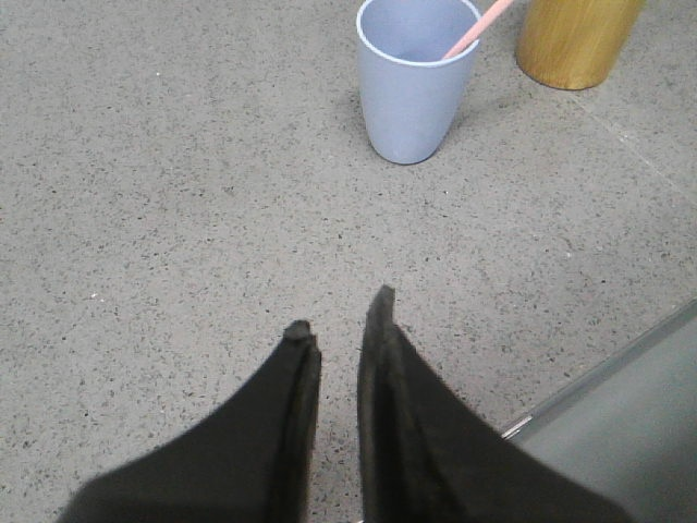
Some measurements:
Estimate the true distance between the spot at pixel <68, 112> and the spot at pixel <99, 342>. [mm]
around 212 mm
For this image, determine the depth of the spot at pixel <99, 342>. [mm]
around 332 mm
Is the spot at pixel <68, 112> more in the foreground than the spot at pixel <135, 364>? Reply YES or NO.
NO
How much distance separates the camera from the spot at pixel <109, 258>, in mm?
around 364 mm
